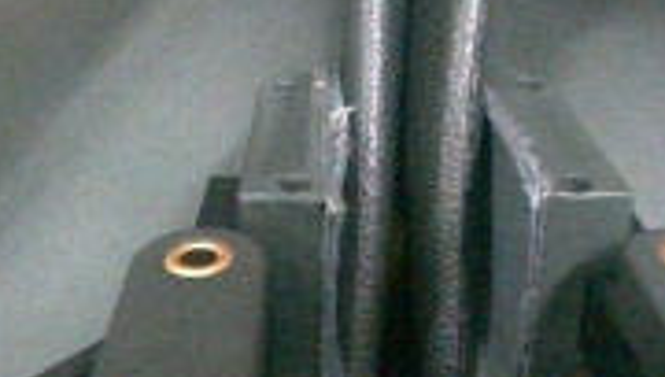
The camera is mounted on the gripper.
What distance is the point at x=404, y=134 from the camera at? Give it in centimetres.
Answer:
Roughly 9.6 centimetres from the viewpoint.
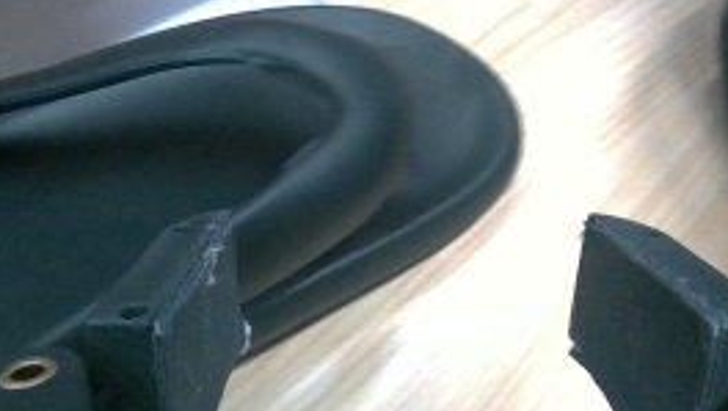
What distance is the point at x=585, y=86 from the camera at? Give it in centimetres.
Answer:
Roughly 25.2 centimetres from the viewpoint.
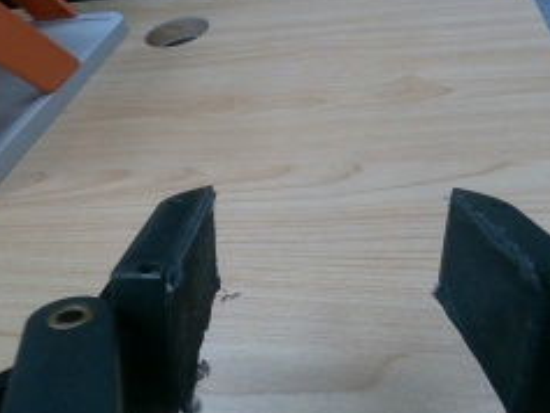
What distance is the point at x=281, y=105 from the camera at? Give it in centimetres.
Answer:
Roughly 28.5 centimetres from the viewpoint.
